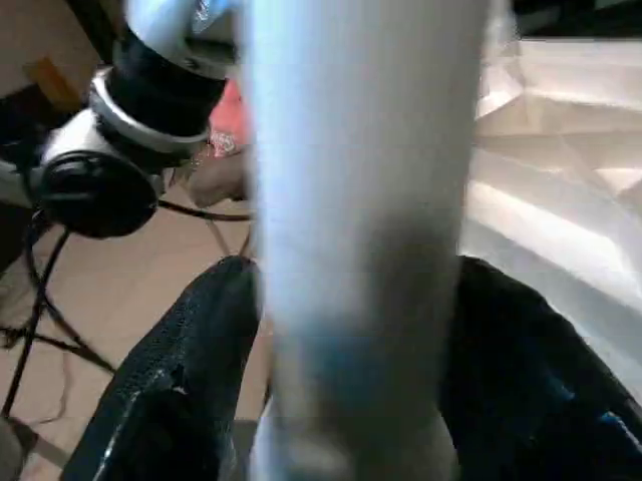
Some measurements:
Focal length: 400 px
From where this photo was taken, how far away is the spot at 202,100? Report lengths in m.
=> 0.23 m.
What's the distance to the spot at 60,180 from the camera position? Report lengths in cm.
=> 24 cm.
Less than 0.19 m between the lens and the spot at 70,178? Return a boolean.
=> False
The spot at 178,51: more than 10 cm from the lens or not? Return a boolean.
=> True
